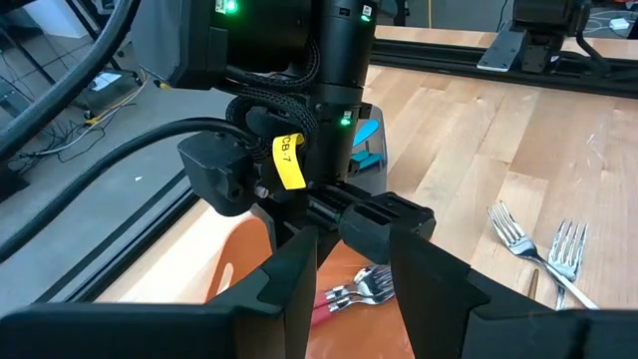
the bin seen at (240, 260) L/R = left
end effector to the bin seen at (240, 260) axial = 8 inches
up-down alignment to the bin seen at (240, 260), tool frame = down 6 inches
